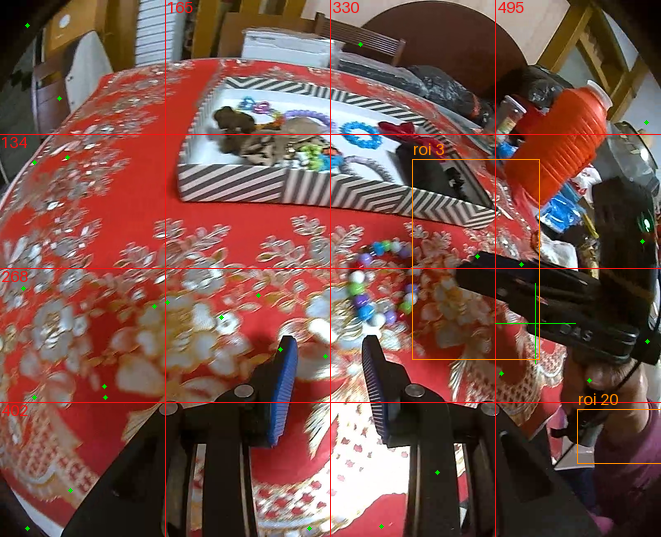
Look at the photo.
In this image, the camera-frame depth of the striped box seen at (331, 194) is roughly 19.3 centimeters.
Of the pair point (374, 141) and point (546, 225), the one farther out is point (546, 225).
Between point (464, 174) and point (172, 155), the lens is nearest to point (172, 155).
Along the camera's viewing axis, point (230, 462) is 4.7 centimeters out.
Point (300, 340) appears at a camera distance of 14.7 centimeters.
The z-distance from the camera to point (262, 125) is 21.7 centimeters.
